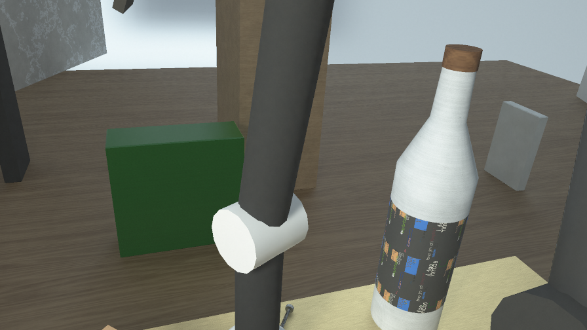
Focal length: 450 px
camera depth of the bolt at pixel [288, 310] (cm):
49
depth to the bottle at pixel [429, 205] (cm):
40
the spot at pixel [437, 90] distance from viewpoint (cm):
39
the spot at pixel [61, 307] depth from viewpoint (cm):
156
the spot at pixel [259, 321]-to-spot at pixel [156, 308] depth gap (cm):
120
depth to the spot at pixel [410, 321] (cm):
46
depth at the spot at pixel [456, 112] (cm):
39
